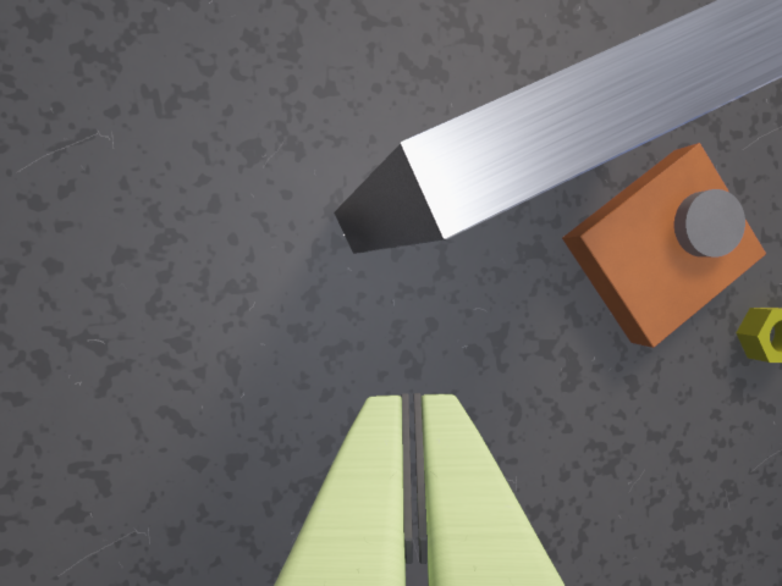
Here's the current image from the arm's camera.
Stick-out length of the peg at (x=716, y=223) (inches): 0.4
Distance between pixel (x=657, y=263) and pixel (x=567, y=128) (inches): 8.3
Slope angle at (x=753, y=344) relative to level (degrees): 89
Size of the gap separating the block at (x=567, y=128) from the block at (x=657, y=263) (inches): 1.2
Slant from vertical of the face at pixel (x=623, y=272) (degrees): 90
